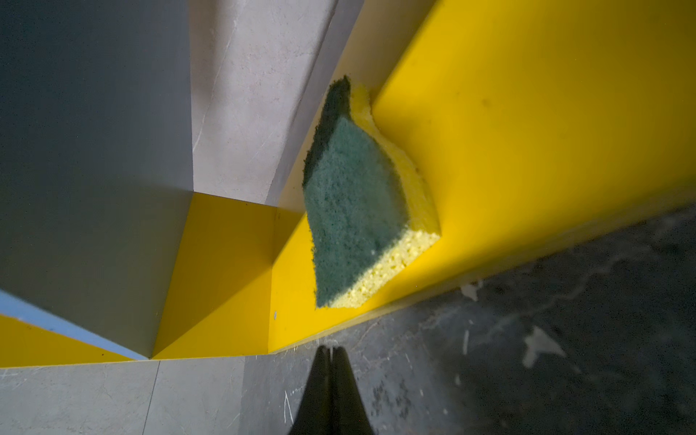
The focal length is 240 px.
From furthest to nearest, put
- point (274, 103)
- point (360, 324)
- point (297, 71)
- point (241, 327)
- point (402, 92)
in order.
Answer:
point (274, 103) → point (297, 71) → point (241, 327) → point (360, 324) → point (402, 92)

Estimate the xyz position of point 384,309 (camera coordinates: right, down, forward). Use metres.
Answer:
(0.023, 0.041, 0.117)

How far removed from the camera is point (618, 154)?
0.049 m

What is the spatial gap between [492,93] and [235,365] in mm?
721

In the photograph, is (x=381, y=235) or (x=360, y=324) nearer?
(x=381, y=235)

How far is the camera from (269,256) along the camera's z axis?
34.9 centimetres

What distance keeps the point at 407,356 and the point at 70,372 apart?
0.729m

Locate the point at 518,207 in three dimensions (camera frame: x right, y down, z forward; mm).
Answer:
(49, -3, 64)

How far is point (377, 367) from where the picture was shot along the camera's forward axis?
124mm

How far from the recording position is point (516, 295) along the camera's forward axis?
72 mm

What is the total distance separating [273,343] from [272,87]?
0.352 metres

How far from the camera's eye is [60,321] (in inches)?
3.81

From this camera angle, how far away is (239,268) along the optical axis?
32.3 cm

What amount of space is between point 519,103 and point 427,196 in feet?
0.118

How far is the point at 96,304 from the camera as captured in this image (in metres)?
0.119

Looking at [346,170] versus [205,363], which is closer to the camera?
[346,170]

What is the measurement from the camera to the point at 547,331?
64 mm

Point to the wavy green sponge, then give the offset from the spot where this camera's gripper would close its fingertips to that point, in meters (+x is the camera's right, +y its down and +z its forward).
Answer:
(350,211), offset (0.006, -0.053, 0.009)
